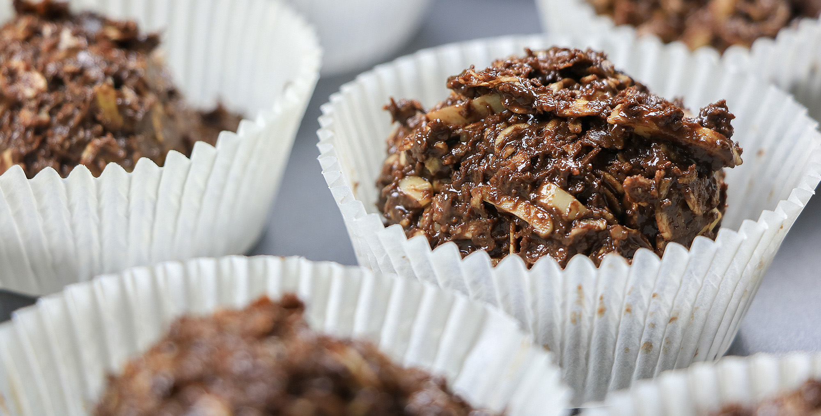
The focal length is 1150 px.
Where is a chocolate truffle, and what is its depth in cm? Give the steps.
Pixel: (556, 163)
Edges: (386, 161), (739, 163)
Size in pixels = √((739 - 386)² + (163 - 161)²) = 353 px
Actual size ≈ 3.9 cm
Depth = focal length · actual size / size in pixels = 1150 · 3.9 / 353 = 12.7 cm
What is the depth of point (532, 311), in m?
0.124
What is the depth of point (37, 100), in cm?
14.4
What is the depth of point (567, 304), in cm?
12.2
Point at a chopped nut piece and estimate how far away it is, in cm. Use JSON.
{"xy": [520, 210], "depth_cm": 12.4}
